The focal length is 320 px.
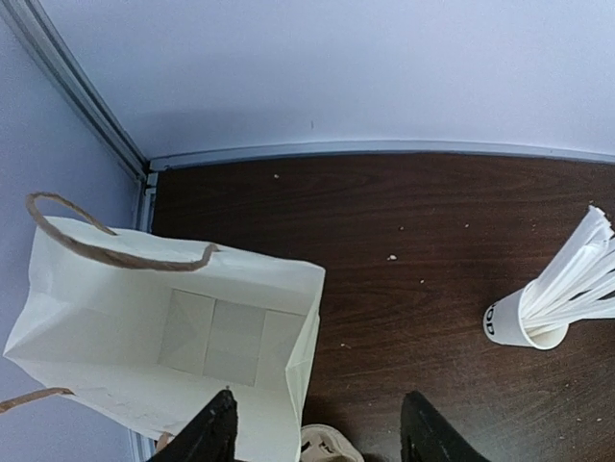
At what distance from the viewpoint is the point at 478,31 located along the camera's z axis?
30.9 centimetres

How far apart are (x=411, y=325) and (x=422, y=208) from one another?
0.180 m

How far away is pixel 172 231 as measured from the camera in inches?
18.23

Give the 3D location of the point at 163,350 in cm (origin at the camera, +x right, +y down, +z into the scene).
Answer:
(-21.3, 15.4, 40.1)

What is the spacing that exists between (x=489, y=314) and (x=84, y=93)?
0.638m

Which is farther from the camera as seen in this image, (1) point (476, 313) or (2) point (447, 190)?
(2) point (447, 190)

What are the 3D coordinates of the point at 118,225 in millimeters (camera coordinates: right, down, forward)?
(-310, -23, 444)

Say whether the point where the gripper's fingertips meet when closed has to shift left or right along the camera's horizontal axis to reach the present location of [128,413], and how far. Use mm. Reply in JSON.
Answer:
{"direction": "left", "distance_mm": 116}

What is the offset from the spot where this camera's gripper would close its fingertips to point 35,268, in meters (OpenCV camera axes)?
(-0.222, -0.031, 0.095)

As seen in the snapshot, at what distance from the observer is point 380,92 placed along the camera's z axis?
1.381 feet

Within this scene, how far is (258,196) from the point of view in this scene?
19.00 inches

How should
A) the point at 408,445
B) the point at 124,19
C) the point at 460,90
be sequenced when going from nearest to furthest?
the point at 408,445 < the point at 124,19 < the point at 460,90

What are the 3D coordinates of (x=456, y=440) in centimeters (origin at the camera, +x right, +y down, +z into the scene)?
(3.4, 4.8, 6.2)

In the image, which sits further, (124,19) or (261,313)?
(261,313)

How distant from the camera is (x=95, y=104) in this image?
0.354 m

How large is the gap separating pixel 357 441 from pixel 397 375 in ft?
0.342

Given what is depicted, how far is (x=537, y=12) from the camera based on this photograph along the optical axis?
0.265 m

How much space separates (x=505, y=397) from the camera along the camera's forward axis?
15.26 inches

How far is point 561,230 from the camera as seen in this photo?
0.478 meters

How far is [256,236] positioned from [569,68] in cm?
55.6

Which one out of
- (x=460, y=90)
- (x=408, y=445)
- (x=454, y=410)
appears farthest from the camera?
(x=460, y=90)

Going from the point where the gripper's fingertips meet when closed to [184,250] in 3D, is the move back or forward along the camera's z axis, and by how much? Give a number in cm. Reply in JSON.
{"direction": "forward", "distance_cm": 8.0}

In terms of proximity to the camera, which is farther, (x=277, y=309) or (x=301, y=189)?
(x=301, y=189)

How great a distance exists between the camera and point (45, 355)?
190mm

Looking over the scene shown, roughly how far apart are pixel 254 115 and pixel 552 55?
0.455m

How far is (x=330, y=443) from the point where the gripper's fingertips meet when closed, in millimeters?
321

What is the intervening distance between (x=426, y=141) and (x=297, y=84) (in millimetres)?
256
